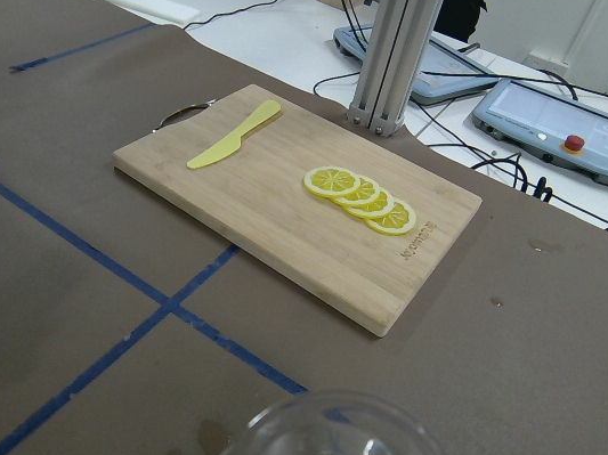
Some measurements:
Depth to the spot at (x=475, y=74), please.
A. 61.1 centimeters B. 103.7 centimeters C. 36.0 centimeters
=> B
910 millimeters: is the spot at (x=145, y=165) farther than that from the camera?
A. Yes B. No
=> B
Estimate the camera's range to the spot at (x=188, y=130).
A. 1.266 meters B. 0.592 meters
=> B
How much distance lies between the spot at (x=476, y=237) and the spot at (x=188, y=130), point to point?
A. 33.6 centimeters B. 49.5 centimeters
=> A
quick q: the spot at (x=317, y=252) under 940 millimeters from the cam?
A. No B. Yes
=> B
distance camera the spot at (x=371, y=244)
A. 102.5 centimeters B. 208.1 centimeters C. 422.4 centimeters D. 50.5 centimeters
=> D
